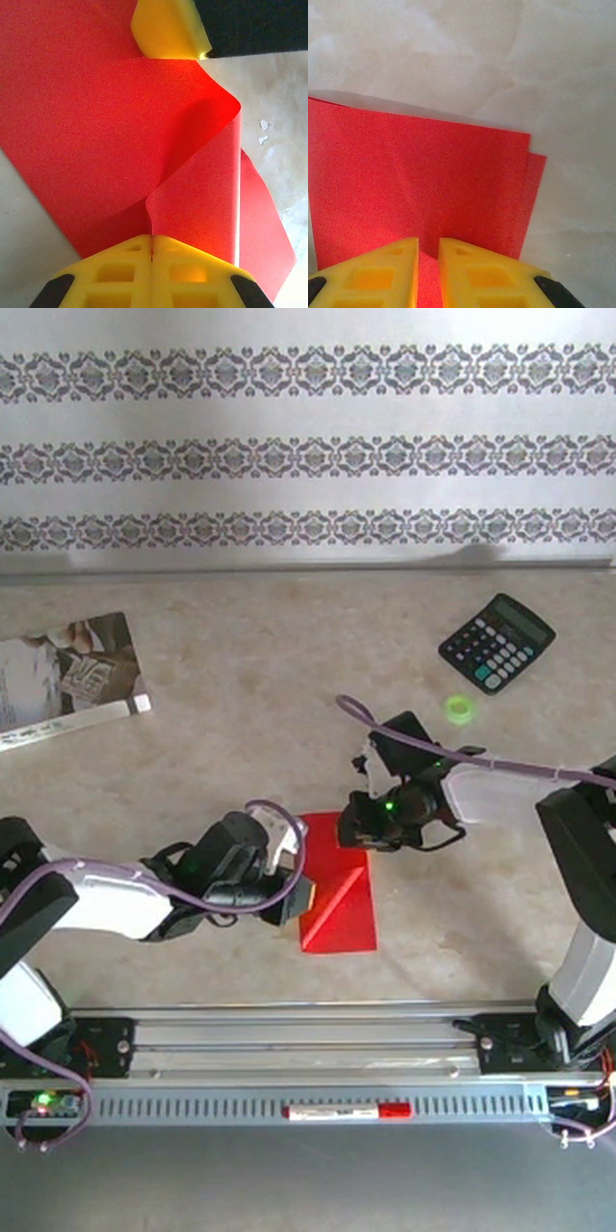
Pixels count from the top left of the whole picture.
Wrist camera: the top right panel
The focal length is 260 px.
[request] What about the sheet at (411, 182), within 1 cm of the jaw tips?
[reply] No
